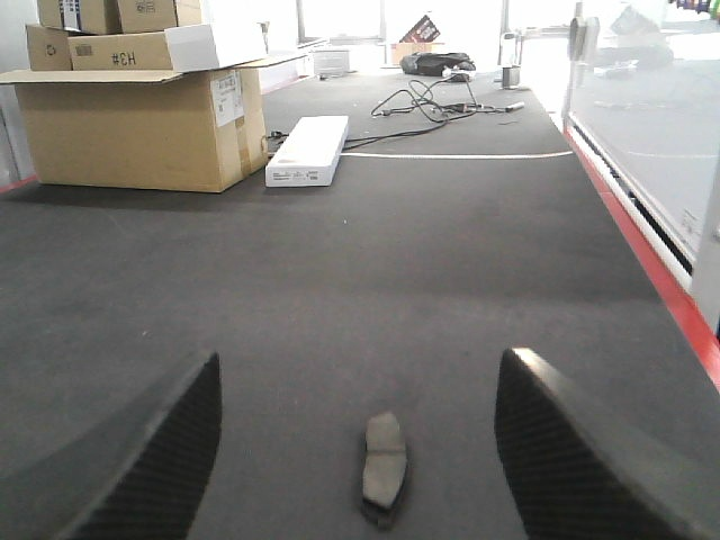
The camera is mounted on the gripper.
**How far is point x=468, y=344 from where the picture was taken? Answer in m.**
0.613 m.

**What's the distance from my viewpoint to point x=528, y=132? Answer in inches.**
63.3 in.

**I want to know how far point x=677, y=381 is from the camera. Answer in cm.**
53.9 cm.

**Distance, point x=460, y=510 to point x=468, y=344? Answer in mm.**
223 mm.

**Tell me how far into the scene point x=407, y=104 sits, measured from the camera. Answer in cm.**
216.8 cm.

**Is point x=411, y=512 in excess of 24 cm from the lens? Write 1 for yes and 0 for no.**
1

